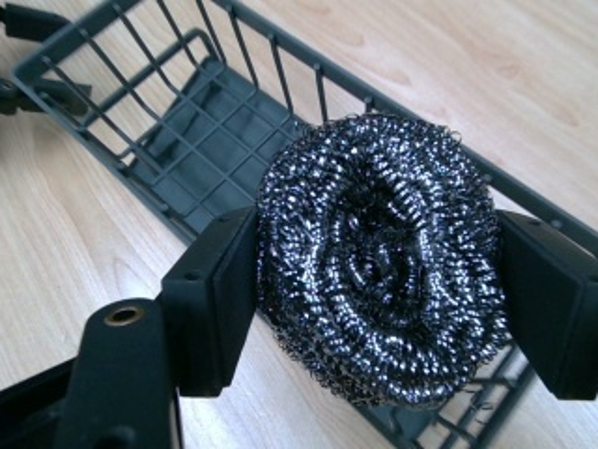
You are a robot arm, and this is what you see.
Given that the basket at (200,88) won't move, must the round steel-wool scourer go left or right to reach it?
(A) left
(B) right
A
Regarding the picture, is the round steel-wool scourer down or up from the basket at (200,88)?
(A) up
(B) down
B
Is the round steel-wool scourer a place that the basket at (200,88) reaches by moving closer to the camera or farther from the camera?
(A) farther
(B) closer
B
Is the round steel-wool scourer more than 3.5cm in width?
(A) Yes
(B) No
A
